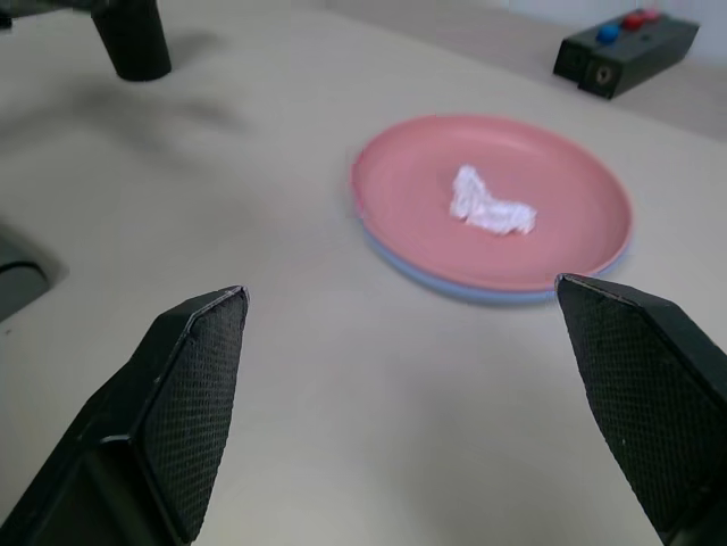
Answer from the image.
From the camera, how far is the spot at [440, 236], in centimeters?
Roughly 31.8 cm
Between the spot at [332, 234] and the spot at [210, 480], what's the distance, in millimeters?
Roughly 260 mm
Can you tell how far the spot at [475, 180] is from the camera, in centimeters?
Roughly 33.9 cm
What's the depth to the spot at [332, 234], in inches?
Roughly 12.9 in
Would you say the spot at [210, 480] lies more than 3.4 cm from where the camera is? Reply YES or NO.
YES
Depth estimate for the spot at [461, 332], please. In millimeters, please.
Roughly 265 mm
